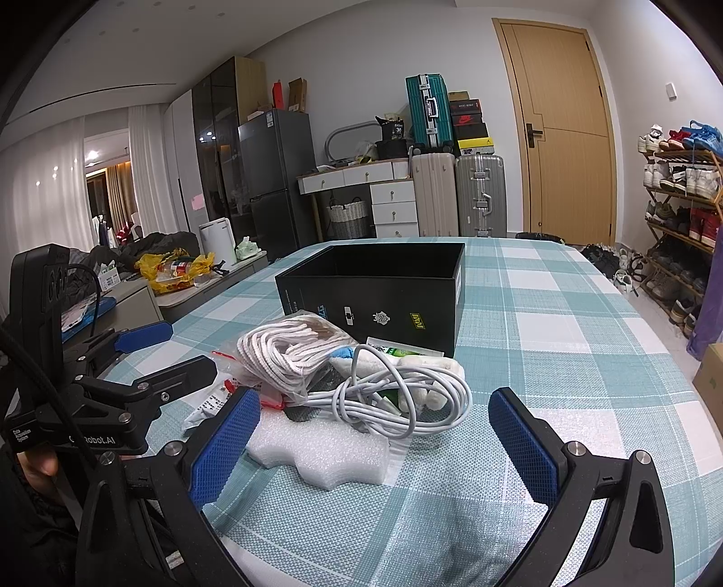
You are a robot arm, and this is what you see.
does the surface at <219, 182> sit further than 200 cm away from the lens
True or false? True
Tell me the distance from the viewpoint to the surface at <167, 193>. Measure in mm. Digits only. 2638
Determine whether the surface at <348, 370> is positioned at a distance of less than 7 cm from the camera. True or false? False
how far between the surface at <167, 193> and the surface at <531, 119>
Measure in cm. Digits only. 415.7
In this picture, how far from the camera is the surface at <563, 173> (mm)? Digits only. 1740
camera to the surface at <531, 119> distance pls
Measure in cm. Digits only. 161.8
